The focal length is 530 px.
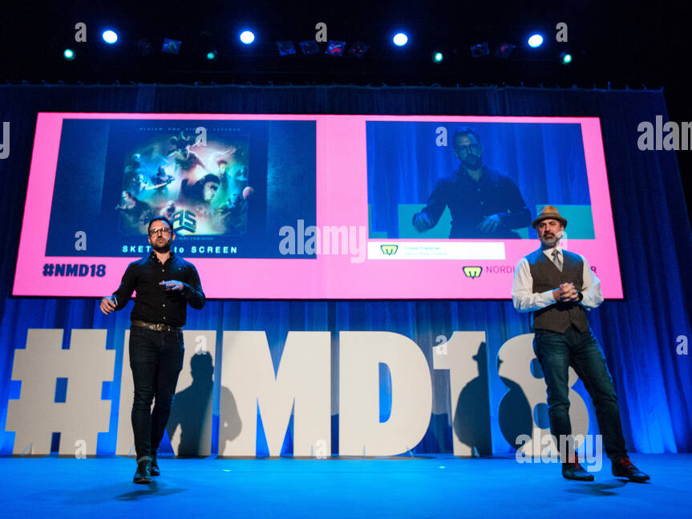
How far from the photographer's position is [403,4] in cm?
531

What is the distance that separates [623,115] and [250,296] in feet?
15.7

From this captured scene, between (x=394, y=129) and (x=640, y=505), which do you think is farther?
(x=394, y=129)

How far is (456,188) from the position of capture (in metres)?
5.67

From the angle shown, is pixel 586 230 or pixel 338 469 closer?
pixel 338 469

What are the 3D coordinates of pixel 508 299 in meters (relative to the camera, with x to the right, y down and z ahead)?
(1.61, 0.40, 5.31)

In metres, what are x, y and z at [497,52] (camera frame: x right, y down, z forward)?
(1.63, -2.23, 5.88)

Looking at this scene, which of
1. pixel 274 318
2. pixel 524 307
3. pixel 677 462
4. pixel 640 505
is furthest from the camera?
pixel 274 318

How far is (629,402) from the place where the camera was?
17.9ft

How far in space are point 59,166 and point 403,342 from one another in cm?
402

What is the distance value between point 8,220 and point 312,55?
12.4 feet

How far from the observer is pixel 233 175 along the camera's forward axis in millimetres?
5524

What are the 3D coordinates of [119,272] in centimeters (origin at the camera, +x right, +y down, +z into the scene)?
(-224, 13, 511)

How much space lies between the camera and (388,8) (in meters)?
5.34

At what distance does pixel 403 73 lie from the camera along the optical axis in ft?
20.2

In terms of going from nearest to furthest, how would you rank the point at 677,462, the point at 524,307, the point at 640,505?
the point at 640,505, the point at 524,307, the point at 677,462

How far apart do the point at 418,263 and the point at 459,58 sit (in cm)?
243

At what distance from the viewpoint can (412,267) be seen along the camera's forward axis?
5.29 meters

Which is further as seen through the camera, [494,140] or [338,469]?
[494,140]

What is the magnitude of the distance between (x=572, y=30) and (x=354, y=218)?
2979 millimetres

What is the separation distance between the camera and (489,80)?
248 inches

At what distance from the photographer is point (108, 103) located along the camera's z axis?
6.01 meters

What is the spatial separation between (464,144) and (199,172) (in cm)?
287
